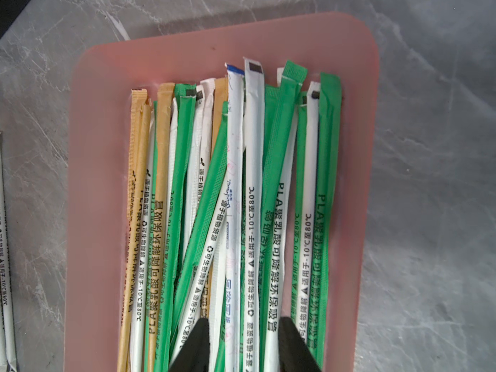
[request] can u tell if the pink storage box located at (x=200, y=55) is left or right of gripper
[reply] Left
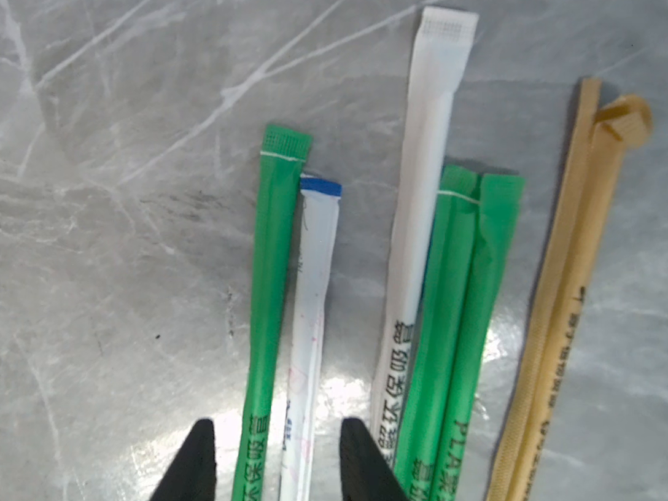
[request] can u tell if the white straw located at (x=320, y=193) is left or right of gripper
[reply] Right
